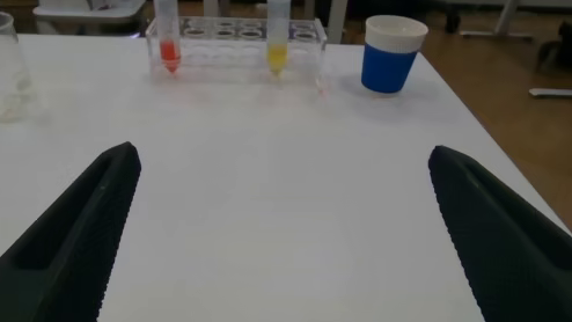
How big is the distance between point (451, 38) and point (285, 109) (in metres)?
2.80

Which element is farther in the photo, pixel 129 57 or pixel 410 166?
pixel 129 57

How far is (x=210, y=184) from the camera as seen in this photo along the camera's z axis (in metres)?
0.38

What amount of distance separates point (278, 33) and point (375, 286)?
0.35 metres

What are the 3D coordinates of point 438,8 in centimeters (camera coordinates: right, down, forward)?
(116.2, -116.8, 301.3)

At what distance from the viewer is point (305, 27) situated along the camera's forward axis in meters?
0.55

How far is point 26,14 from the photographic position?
107.28 inches

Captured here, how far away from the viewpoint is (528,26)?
3275 millimetres

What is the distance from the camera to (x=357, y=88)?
561 mm

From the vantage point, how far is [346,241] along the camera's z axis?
33.1 cm

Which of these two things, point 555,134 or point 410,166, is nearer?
point 410,166

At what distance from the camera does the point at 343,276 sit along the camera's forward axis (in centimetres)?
30.2

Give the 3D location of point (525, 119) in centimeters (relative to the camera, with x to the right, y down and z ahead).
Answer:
(121.8, -20.8, 202.0)

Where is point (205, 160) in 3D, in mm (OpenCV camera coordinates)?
(-88, -1, 405)

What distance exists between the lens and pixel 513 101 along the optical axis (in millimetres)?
2164

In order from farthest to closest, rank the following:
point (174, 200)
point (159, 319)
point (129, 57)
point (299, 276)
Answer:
1. point (129, 57)
2. point (174, 200)
3. point (299, 276)
4. point (159, 319)

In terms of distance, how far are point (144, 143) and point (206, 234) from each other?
0.16 meters

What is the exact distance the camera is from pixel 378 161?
1.395 ft

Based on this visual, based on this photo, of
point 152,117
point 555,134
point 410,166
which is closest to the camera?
point 410,166

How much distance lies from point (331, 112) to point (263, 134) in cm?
10.5

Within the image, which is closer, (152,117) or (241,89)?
(152,117)

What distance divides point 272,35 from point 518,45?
2978 mm

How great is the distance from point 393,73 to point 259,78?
0.607ft
